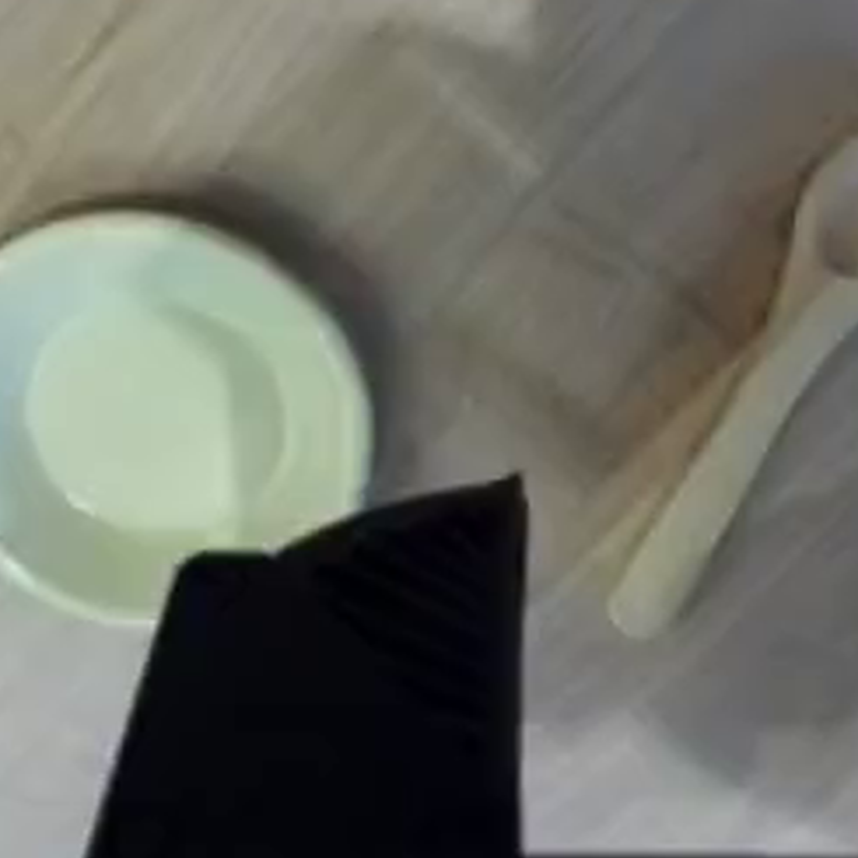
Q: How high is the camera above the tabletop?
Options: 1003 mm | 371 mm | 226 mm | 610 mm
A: 226 mm
